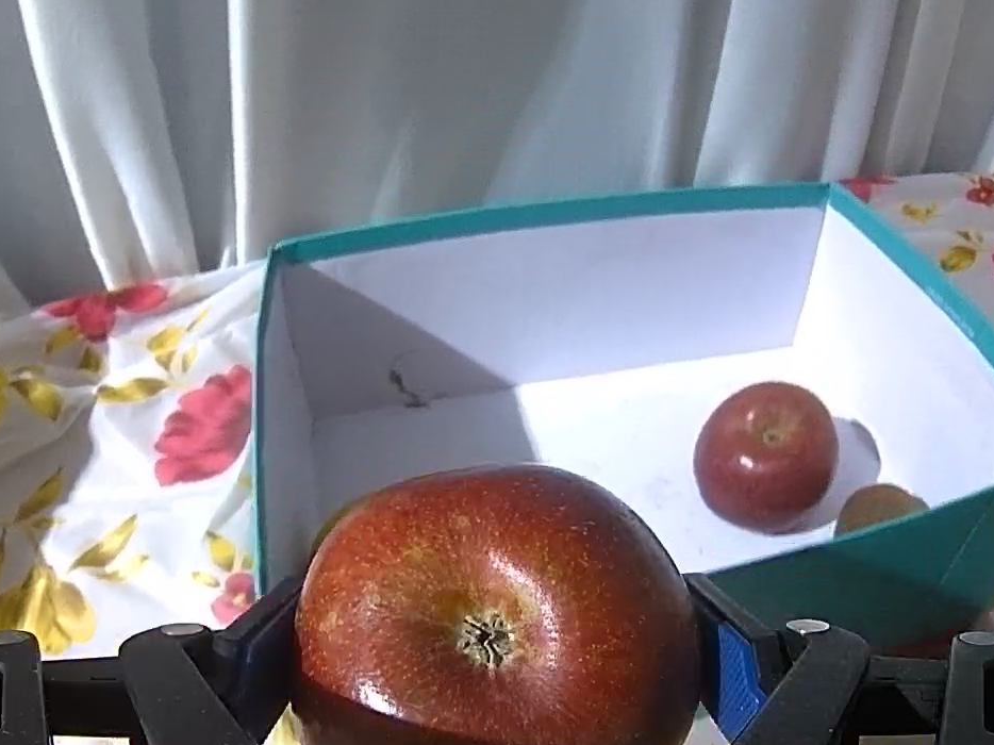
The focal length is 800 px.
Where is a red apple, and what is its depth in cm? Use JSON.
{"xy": [497, 635], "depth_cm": 10.2}
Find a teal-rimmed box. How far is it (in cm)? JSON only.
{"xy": [568, 333], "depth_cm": 41.1}
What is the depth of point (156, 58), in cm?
40.9
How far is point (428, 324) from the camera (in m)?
0.39
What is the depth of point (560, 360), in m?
0.42
